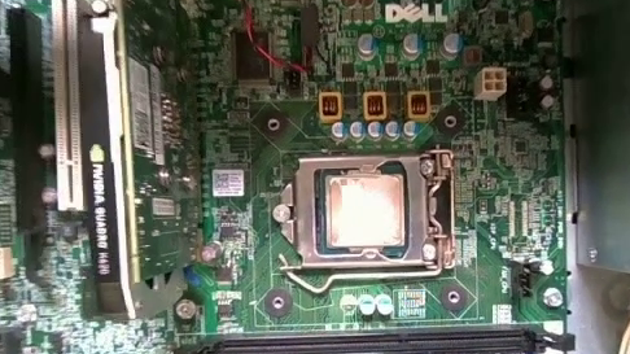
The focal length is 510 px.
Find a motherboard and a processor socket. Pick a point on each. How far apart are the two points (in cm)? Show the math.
Motherboard: pixel (262, 126), depth ≈ 21.5 cm
Processor socket: pixel (351, 213), depth ≈ 21.4 cm
Gap across the image ≈ 5.2 cm
Depth gap = 21.5 - 21.4 = 0.1 cm
Distance = √(gap across the image² + depth gap²) = √(5.2² + 0.1²) = 5.2 cm
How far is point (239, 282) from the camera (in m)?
0.217
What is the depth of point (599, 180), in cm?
21.0
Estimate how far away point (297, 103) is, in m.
0.216
